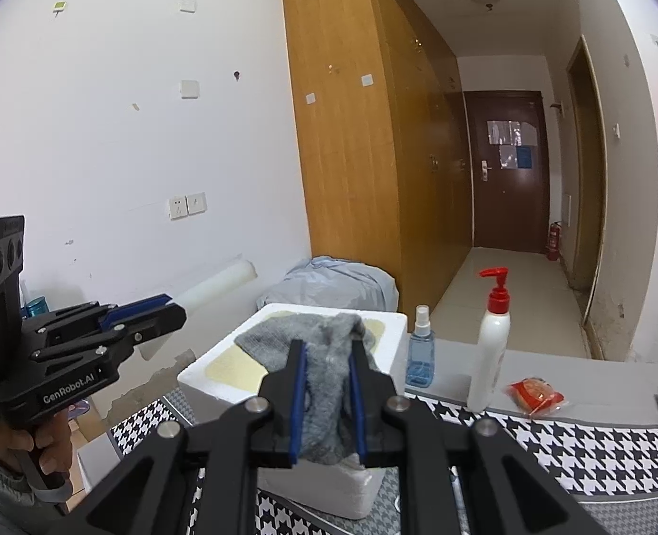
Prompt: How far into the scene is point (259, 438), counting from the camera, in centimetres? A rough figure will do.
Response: 7

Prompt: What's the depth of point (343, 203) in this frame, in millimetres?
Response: 1559

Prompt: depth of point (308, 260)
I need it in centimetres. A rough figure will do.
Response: 178

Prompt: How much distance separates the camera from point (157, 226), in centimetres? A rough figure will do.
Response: 101

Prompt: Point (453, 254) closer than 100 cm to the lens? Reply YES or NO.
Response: NO

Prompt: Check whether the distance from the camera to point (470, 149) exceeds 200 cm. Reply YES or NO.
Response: YES

